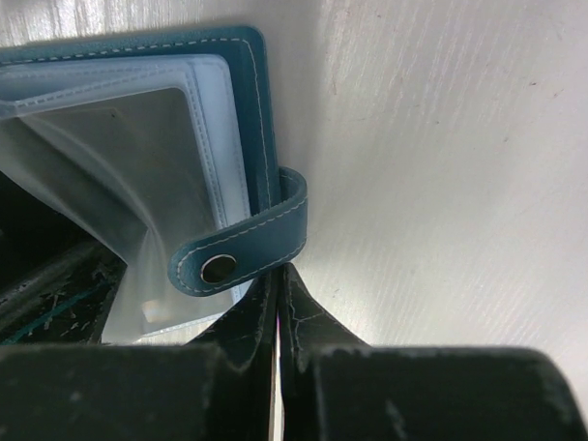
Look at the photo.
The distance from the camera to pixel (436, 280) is 16.9 centimeters.
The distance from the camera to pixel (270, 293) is 11.0 centimeters.
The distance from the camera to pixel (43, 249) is 11.4 centimeters.
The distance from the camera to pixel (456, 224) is 15.1 centimeters.
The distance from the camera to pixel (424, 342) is 19.6 centimeters.
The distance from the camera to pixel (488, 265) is 16.7 centimeters.
